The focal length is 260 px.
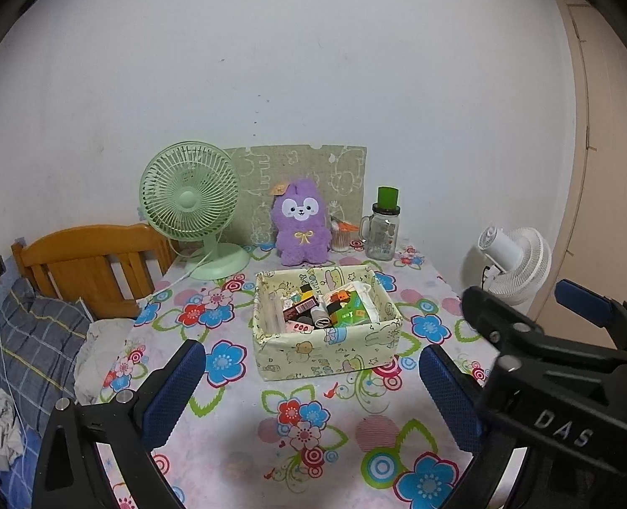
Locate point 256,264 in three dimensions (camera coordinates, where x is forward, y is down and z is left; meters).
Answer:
(0.652, 0.025, 0.146)

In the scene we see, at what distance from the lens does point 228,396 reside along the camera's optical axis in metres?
0.313

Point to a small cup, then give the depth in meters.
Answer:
(341, 235), 0.691 meters

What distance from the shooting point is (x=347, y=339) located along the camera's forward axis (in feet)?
1.022

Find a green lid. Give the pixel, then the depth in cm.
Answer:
(387, 199), 61.0 cm

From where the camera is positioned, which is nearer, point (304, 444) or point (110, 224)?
point (304, 444)

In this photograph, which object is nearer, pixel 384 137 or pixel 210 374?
pixel 210 374

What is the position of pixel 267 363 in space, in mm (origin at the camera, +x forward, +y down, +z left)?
(311, 141, 59)

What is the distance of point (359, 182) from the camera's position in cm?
71.5

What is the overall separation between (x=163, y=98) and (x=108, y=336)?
0.656 meters

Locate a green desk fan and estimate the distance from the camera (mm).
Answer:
[191, 204], 455 mm

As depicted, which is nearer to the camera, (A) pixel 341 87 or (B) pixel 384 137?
(A) pixel 341 87

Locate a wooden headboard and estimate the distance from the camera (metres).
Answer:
(90,260), 0.661 metres

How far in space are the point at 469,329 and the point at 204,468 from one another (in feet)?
1.660

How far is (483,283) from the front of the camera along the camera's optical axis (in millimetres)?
743

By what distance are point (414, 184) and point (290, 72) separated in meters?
0.484

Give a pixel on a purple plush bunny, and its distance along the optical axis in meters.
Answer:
[302,229], 0.627 meters

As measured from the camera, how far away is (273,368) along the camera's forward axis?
0.319 meters

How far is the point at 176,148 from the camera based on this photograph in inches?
16.20

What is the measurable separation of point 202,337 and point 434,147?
2.592 feet

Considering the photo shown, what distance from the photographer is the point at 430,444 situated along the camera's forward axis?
23.8cm

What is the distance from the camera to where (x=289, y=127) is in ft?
2.043

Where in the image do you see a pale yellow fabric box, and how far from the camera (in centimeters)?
(329, 344), 30.8 centimeters
